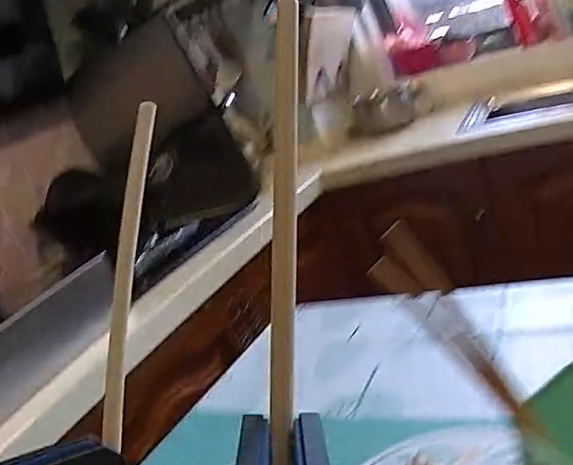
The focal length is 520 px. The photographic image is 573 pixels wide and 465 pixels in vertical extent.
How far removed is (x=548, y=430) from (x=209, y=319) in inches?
22.28

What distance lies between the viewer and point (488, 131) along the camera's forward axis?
93.8cm

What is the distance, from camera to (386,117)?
125.8cm

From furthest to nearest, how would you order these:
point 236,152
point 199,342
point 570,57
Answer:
point 570,57, point 236,152, point 199,342

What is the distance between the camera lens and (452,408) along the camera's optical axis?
41.5cm

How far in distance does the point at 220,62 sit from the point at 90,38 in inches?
12.94

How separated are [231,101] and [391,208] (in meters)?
0.49

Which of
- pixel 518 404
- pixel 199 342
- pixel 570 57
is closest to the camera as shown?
pixel 518 404

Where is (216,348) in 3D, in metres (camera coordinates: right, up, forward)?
(-0.100, -0.165, 0.718)

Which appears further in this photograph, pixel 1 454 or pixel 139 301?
pixel 139 301

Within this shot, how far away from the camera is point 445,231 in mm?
1018

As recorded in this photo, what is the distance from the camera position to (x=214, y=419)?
53.4cm

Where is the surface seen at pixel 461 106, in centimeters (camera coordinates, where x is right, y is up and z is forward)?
(46.2, 34.2, 129.0)

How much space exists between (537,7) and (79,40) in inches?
48.42

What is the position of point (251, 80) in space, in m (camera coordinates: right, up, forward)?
(-0.085, 0.376, 1.233)

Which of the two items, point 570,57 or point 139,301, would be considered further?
point 570,57

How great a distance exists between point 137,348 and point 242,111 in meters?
0.81

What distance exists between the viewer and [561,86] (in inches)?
45.20

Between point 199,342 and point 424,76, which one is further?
point 424,76

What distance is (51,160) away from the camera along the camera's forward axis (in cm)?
113.1

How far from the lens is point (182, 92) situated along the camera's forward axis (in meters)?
0.99

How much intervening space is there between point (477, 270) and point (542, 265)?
139 mm

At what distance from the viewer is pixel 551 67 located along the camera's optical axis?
4.050 feet
